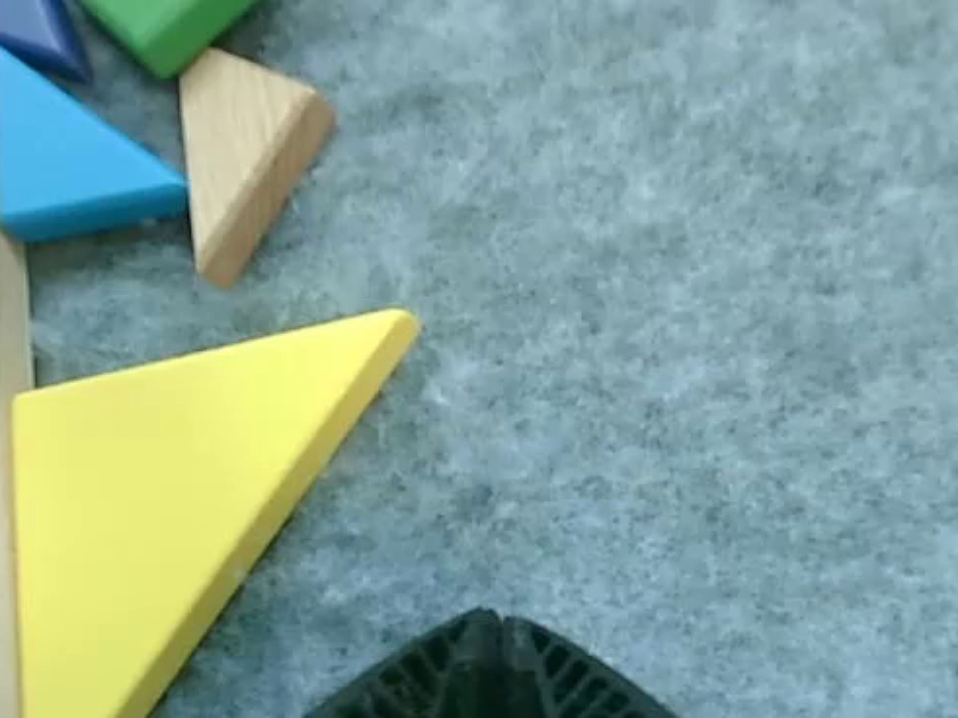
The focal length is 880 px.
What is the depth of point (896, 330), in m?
0.136
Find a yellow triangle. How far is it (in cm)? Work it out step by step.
Position in the image: (157, 508)
Edge pixels: (12, 421), (241, 583)
Apparent size = √((241 − 12)² + (583 − 421)²) = 281 px
True size ≈ 4.5 cm
Depth = focal length × true size / apparent size = 880 × 4.5 / 281 = 14.1 cm
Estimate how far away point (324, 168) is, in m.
0.150
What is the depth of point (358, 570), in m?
0.138
